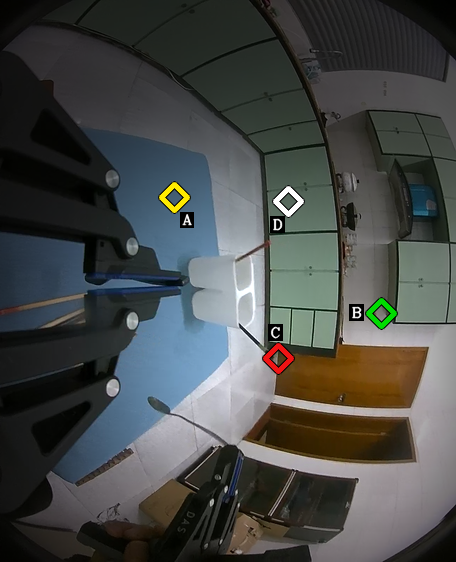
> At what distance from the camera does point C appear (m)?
About 2.74 m.
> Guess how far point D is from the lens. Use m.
2.01 m or so.
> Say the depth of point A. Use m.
The camera is 0.42 m from point A.
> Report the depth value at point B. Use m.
Roughly 2.01 m.
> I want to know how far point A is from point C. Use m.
2.74 m
